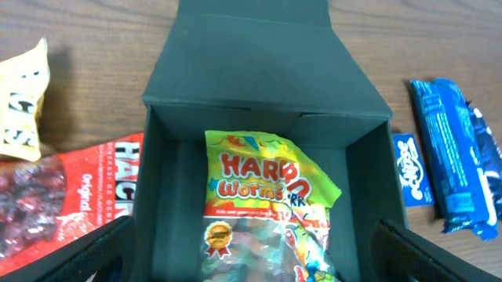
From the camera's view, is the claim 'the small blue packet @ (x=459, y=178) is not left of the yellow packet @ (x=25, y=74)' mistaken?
no
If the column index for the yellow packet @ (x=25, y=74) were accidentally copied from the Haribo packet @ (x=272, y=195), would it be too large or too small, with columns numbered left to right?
too large
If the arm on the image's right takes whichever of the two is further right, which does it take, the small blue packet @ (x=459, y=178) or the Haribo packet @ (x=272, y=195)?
the small blue packet
